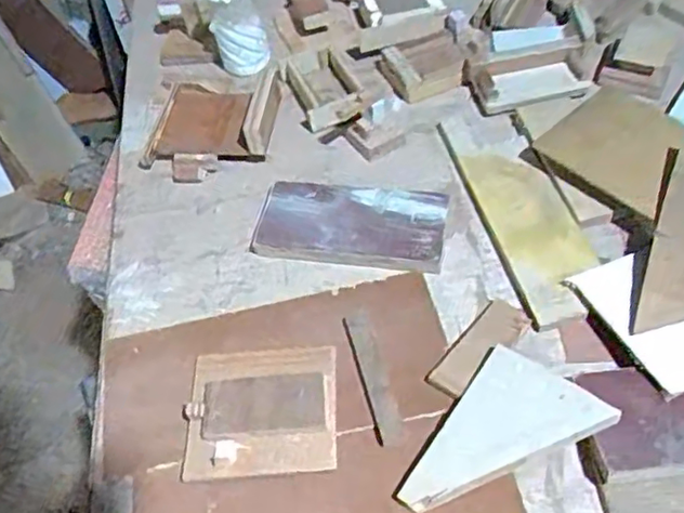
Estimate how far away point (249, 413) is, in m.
0.55
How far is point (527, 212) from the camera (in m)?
0.66
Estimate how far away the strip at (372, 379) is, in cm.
57.8
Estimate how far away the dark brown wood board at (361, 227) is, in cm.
68.5
